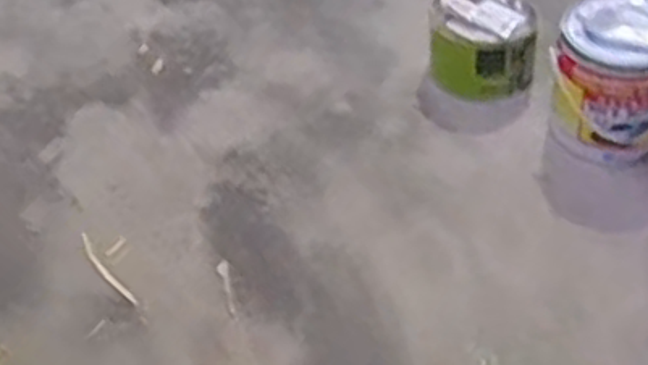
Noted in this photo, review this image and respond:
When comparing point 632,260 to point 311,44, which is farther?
point 311,44

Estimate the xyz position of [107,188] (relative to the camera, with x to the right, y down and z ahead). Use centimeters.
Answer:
(-27.1, 0.6, 126.3)

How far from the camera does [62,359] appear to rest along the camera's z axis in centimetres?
109.5

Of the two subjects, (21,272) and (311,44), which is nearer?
(21,272)

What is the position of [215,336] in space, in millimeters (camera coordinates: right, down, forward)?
(-118, 169, 1102)

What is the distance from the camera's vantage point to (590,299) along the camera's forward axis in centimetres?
110.6

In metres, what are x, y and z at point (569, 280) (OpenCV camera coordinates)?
(0.287, 0.115, 1.128)

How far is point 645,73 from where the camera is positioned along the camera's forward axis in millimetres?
1164

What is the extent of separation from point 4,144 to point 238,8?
1.395 feet

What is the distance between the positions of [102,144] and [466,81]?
1.655 feet

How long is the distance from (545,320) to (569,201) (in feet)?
0.588

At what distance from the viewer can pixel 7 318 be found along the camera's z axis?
1.141 metres

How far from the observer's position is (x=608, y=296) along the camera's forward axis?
1.111 m

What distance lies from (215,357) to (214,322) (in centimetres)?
4.6

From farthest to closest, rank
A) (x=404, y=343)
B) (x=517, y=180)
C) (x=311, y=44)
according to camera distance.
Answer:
(x=311, y=44) > (x=517, y=180) > (x=404, y=343)

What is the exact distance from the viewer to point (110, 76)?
1.458m

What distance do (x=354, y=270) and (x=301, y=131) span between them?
258mm

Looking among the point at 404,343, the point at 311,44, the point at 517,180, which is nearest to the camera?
the point at 404,343

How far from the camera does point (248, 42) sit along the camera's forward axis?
151.8 centimetres

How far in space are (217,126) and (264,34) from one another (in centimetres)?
24.1

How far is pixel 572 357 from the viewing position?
1.036m

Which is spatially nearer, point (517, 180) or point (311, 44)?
point (517, 180)

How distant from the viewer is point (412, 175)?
1.268m
